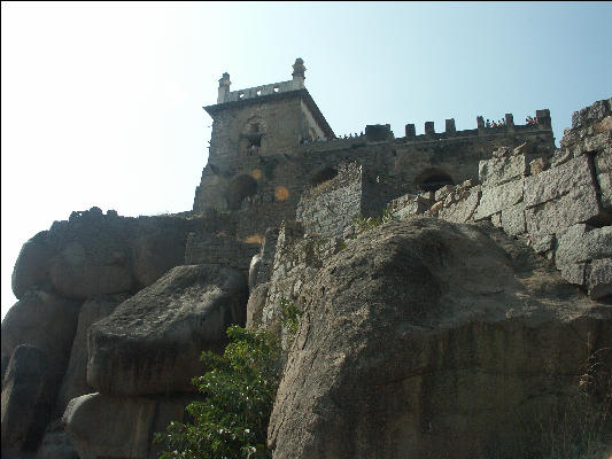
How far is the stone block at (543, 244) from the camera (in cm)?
540.6
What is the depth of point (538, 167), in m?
5.83
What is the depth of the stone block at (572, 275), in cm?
496.9
